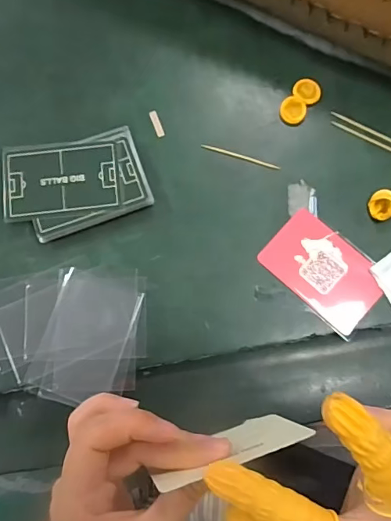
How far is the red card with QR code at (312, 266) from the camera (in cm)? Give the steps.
Edge pixels: (279, 230), (370, 310)
Actual span ≈ 8.8 cm
Span in pixels = √((370 - 279)² + (310 - 230)²) = 121 px
Focal length ≈ 440 px
Depth = focal length × actual span / span in pixels = 440 × 8.8 / 121 = 32.0 cm
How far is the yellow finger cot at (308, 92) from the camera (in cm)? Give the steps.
Edge pixels: (295, 82), (320, 100)
Actual span ≈ 2.4 cm
Span in pixels = √((320 - 295)² + (100 - 82)²) = 31 px
Depth = focal length × actual span / span in pixels = 440 × 2.4 / 31 = 34.1 cm
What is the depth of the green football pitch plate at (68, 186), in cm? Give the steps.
Edge pixels: (3, 186), (118, 176)
Actual span ≈ 8.5 cm
Span in pixels = √((118 - 3)² + (186 - 176)²) = 115 px
Depth = focal length × actual span / span in pixels = 440 × 8.5 / 115 = 32.5 cm
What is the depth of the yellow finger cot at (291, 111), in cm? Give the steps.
Edge pixels: (293, 95), (293, 126)
Actual span ≈ 2.4 cm
Span in pixels = 126 - 95 = 31 px
Depth = focal length × actual span / span in pixels = 440 × 2.4 / 31 = 34.1 cm
